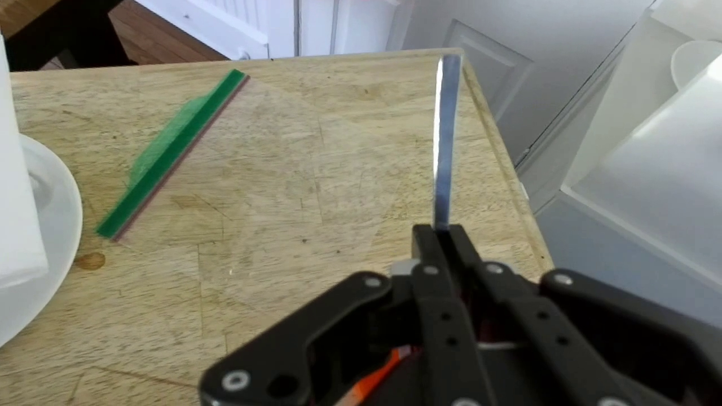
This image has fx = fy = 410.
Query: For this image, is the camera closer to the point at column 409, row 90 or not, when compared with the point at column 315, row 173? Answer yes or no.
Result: no
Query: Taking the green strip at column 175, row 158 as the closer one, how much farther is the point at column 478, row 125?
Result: about 0.053m
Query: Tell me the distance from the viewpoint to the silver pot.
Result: not visible
